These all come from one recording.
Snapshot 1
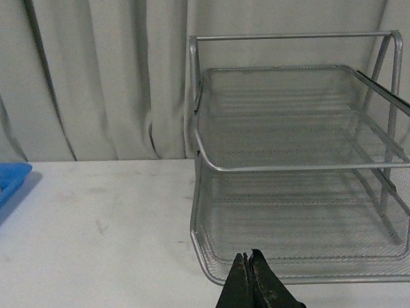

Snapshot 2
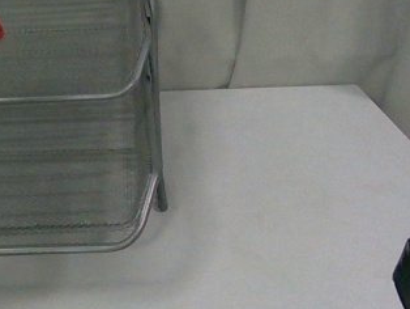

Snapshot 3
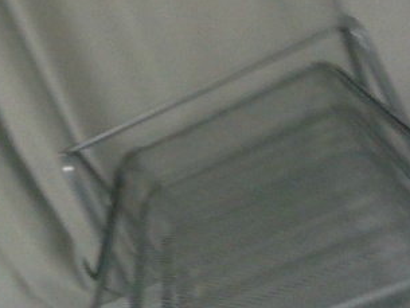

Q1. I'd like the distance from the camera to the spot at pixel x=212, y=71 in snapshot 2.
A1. Close to 74.8 cm.

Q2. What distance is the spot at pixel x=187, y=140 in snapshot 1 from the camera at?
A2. It's about 69.6 cm away.

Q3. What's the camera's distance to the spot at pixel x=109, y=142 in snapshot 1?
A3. It's roughly 71.2 cm from the lens.

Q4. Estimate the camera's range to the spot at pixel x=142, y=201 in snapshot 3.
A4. The camera is 60.5 cm from the spot at pixel x=142, y=201 in snapshot 3.

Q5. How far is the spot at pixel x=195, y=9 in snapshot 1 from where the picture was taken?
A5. I'd estimate 58.3 cm.

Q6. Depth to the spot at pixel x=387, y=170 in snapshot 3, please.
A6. I'd estimate 56.8 cm.

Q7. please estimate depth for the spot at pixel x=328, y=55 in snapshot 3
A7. The spot at pixel x=328, y=55 in snapshot 3 sits about 60.6 cm away.

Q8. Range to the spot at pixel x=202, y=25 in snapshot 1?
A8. 60.6 cm.

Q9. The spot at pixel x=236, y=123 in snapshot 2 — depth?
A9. Somewhere near 68.8 cm.

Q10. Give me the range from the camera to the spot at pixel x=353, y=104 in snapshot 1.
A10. About 65.4 cm from the camera.

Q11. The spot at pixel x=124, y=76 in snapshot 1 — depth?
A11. Somewhere near 62.7 cm.

